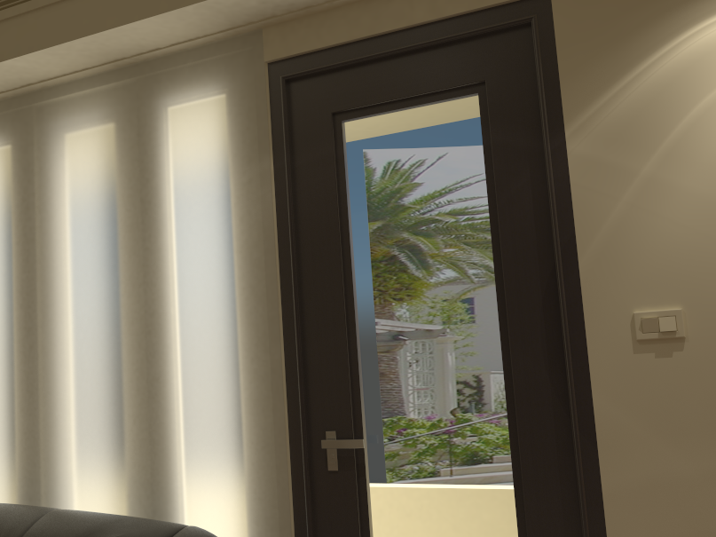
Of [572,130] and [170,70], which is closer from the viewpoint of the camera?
[572,130]

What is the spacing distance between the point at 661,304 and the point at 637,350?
145 mm

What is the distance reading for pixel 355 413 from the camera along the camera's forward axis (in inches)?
104

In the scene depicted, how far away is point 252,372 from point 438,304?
0.70 m

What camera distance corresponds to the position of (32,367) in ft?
10.4

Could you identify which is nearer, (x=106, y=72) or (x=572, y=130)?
(x=572, y=130)

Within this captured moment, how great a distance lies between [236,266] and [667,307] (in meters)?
1.43

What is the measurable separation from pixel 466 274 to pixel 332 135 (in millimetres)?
682

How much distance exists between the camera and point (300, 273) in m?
2.75

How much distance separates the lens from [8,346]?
323 cm

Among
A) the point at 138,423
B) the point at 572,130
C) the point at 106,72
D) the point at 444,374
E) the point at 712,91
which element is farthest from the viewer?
the point at 106,72

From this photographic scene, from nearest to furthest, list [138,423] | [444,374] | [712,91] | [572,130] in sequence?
[712,91]
[572,130]
[444,374]
[138,423]

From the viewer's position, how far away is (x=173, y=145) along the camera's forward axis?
2.96 metres

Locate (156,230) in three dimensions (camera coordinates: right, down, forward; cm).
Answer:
(-77, -15, 297)

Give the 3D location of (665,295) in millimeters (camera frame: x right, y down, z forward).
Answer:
(868, 75, 2256)

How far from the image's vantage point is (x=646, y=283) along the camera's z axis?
2.28m

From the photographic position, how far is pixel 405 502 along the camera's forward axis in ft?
8.45

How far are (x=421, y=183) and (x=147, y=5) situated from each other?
44.8 inches

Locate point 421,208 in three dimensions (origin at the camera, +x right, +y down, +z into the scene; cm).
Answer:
(21, -20, 263)

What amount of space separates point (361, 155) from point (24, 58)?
4.50 ft

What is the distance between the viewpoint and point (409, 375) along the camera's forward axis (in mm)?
2602

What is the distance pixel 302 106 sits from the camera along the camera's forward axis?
2.80 metres
